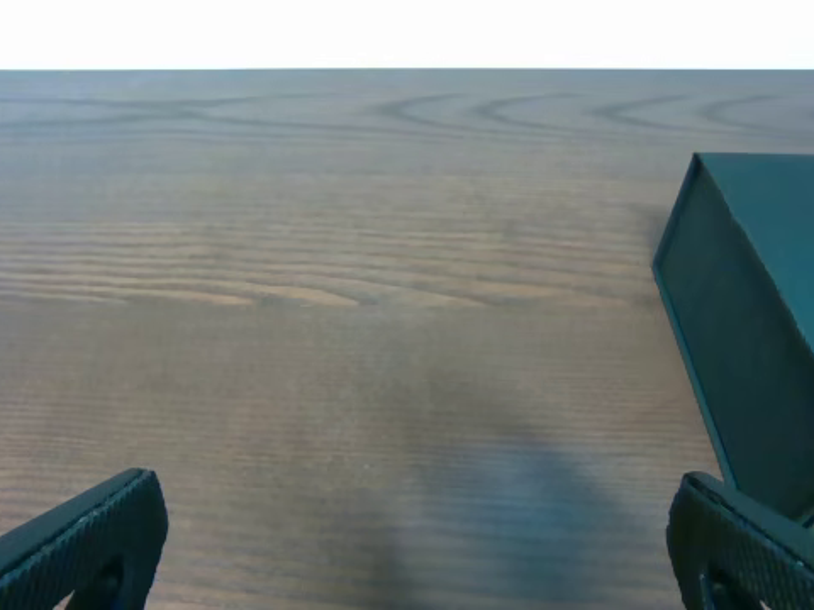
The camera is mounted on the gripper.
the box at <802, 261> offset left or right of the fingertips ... 15.9 cm right
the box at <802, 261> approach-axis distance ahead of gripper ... 13.7 cm
